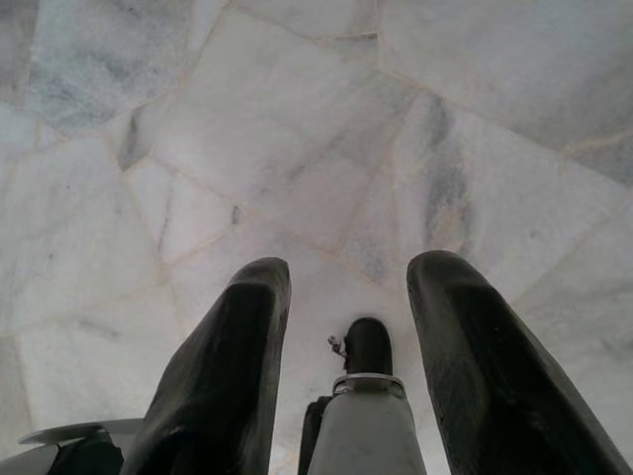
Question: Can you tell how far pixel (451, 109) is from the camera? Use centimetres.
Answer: 65.6

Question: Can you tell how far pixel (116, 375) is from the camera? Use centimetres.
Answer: 70.2

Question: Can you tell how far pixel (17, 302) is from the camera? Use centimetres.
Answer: 73.7

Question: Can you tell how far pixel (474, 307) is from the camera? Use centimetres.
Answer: 6.9

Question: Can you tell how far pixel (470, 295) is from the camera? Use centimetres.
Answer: 7.2

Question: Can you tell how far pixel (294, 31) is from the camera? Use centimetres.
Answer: 70.1

